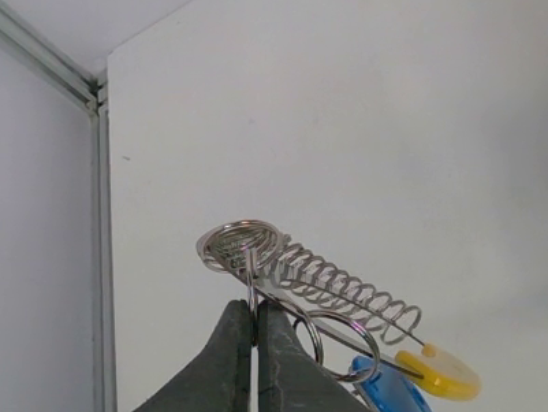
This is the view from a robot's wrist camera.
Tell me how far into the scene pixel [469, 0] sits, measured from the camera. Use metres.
0.509
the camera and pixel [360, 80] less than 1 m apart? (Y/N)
Y
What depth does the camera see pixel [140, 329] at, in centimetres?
52.9
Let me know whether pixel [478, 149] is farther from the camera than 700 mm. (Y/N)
N
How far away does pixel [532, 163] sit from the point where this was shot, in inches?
16.6
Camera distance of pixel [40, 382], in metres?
0.532
